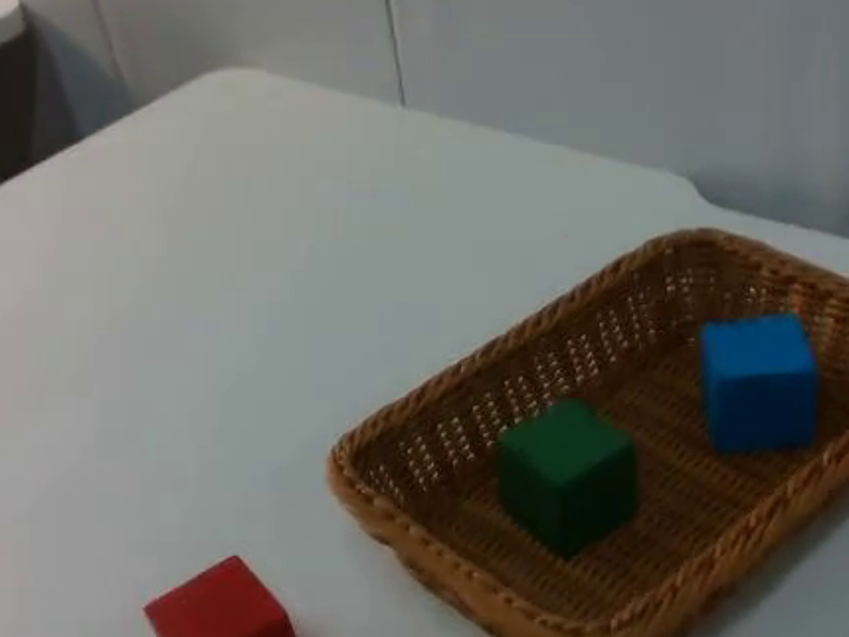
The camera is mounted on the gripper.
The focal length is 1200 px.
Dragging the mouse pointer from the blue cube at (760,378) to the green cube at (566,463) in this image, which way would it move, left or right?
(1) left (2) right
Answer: 1
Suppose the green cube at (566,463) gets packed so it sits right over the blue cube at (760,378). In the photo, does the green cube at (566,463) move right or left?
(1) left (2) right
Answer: 2
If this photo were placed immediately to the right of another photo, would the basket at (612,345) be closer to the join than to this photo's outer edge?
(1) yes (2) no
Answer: 2
